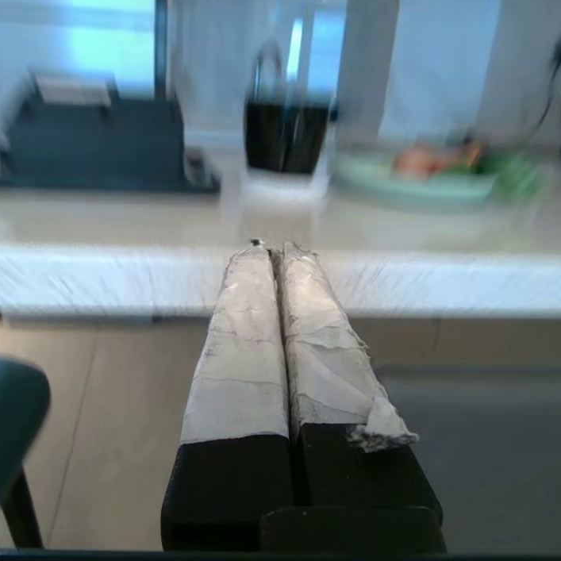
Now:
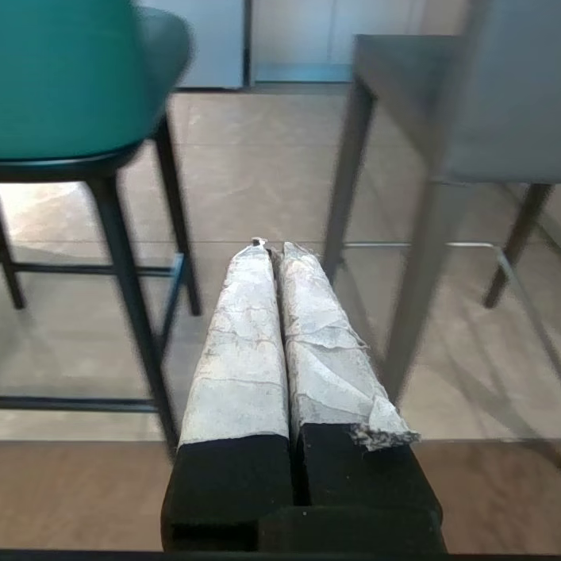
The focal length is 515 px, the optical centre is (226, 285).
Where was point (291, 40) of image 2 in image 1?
hidden
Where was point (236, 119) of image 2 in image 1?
[146, 359]
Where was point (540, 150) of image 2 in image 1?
out of view
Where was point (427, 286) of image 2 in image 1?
out of view
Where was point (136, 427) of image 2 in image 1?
out of view
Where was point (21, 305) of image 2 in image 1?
out of view
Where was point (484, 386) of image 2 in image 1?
out of view
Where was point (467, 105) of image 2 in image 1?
out of view
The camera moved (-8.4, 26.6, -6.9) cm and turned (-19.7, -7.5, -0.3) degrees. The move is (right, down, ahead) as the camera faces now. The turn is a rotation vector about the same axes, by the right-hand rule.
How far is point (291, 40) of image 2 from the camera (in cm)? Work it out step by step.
Match in image 1: hidden, so can't triangulate
Depth ≈ 228.1 cm
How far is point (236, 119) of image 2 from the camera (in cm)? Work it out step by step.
Match in image 1: (146, 359)
Lens distortion: small
Without the rotation = (146, 359) rotated by (19.7, 7.5, 0.3) degrees = (214, 180)
Shift in y = 180 - 119 = 61 px
Pixels from centre = 180 - 285 = -105 px
Depth = (focal length × move down - pixels from centre × move ahead) / shift = (515 × 26.6 - (-105) × (-6.9)) / 61 = (13699 - 724.5) / 61 = 12974.5 / 61 = 212.7 cm
